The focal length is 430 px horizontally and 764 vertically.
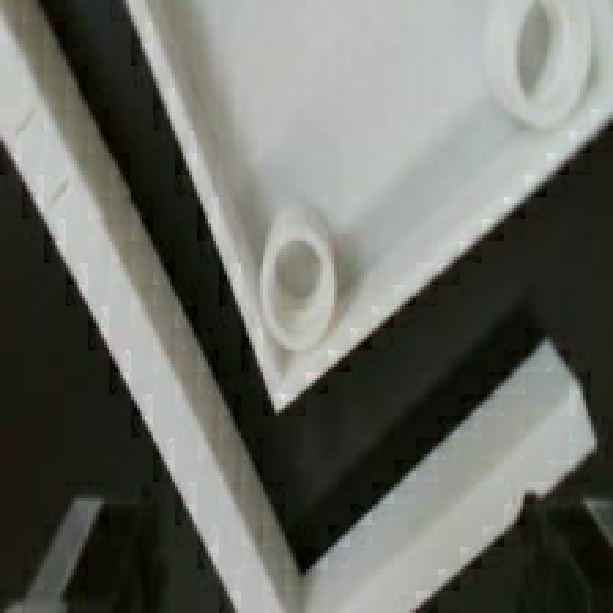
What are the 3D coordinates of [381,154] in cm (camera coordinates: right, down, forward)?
(3.3, -3.9, 20.2)

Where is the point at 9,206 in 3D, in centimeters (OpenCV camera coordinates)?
(-14.4, -2.6, 20.7)

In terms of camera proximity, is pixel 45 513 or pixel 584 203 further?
pixel 45 513

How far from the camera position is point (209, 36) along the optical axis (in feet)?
0.634

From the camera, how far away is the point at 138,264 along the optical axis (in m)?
0.198

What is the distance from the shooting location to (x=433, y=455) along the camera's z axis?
0.759 ft

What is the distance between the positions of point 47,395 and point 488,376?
23.0 cm

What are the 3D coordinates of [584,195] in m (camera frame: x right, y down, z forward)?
(0.131, -0.029, 0.208)

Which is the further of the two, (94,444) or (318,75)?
(94,444)

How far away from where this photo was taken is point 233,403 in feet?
0.751

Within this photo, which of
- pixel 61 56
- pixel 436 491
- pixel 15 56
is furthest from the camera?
pixel 436 491

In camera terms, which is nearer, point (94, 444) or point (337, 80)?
point (337, 80)

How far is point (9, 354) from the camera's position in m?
0.222

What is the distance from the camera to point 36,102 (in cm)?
17.5

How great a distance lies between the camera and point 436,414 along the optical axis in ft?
0.753

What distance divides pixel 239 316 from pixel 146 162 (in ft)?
0.198

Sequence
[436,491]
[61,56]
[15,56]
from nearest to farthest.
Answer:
[15,56], [61,56], [436,491]

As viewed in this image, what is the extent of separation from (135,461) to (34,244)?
7.9 centimetres

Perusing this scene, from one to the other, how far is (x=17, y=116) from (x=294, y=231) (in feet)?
0.379

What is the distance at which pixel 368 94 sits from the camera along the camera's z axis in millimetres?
197

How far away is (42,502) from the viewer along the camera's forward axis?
24.0 cm

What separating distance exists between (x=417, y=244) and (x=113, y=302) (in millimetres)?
136

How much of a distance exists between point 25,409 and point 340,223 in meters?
0.174
